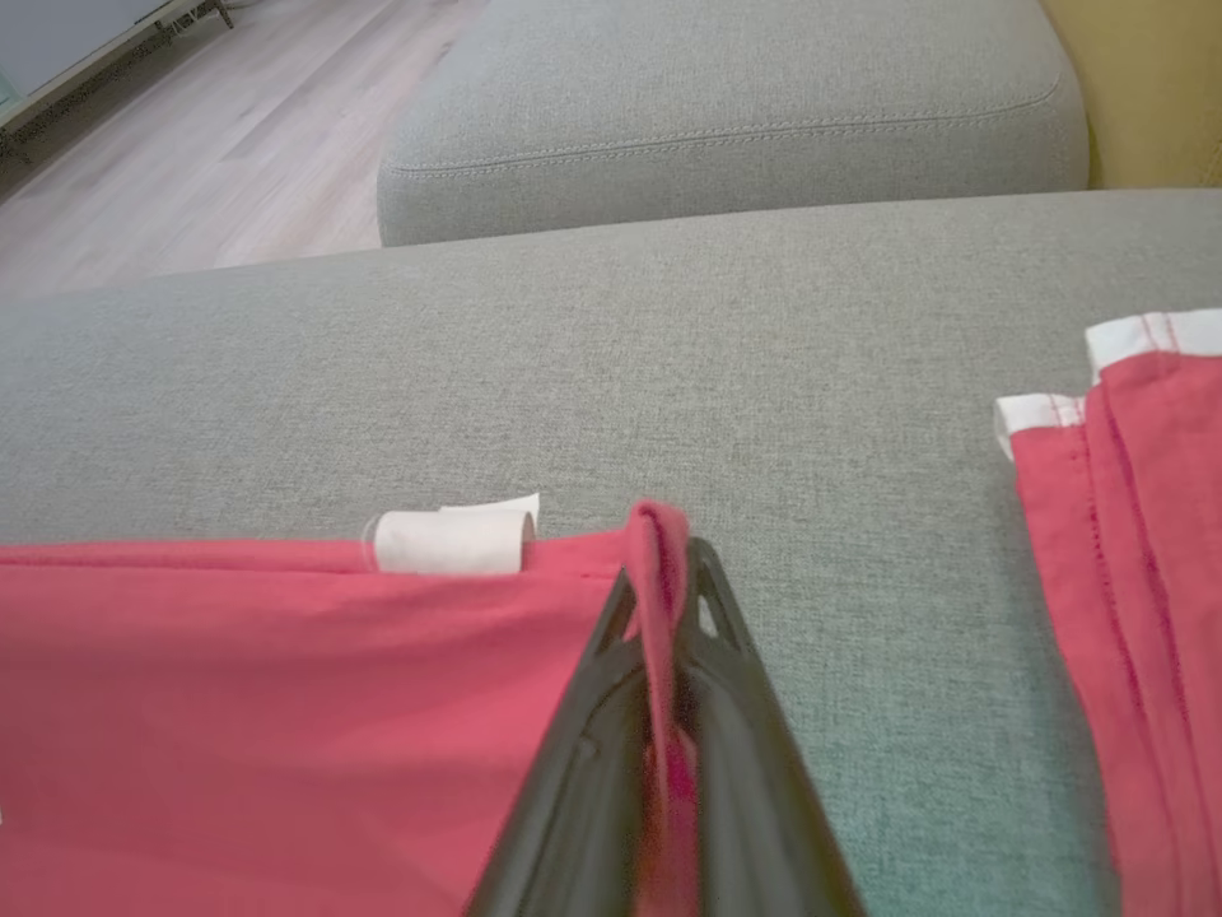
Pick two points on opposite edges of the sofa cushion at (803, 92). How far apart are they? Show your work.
Actual size ≈ 52.2 cm
Edge pixels: (395, 126), (1071, 70)
Apparent size = √((1071 − 395)² + (126 − 70)²) = 678 px
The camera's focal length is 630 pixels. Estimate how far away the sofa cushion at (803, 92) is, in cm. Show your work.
Distance = focal length × actual size / apparent size = 630 × 52.2 / 678 = 48.5 cm
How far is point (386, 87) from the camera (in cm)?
157.8
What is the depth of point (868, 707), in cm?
15.2
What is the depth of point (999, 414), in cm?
16.6
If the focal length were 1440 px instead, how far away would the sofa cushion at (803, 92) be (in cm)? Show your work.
Distance = focal length × actual size / apparent size = 1440 × 52.2 / 678 = 110.9 cm
